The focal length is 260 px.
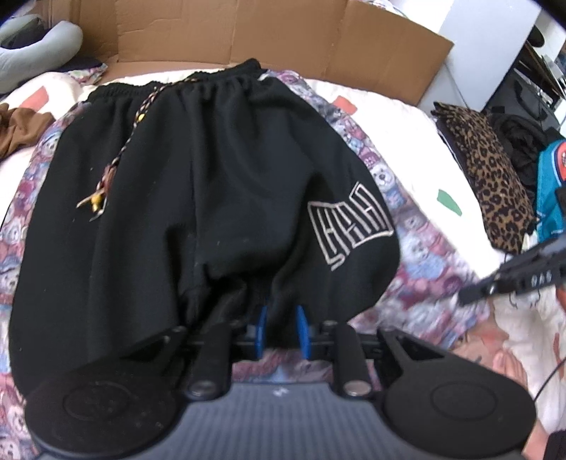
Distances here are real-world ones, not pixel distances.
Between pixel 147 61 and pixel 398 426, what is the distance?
28.00 inches

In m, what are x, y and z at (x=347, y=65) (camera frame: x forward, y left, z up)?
(0.418, -0.128, 0.359)

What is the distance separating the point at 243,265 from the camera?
17.5 cm

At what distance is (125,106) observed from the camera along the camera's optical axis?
25.5 cm

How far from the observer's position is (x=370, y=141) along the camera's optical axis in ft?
0.911

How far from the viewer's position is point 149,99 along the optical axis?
26.0 cm

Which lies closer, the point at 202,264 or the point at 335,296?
the point at 202,264

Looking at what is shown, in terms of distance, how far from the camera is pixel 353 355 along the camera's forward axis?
0.075 meters

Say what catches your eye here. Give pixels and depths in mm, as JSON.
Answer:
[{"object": "white logo", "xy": [350, 226], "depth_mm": 231}, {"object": "leopard-print garment", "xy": [488, 177], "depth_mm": 323}, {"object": "black shorts", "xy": [212, 198], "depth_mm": 197}]

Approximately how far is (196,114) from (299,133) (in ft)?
0.393

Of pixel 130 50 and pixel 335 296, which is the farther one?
pixel 130 50

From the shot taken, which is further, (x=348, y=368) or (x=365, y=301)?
(x=365, y=301)

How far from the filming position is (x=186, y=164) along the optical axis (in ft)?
0.685

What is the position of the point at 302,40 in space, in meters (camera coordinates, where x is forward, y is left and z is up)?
(0.390, -0.039, 0.399)

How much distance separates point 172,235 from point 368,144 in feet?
0.759

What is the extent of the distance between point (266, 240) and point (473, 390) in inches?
6.19

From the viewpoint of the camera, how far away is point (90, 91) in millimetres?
292

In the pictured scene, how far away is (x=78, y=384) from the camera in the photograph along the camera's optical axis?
0.046 m
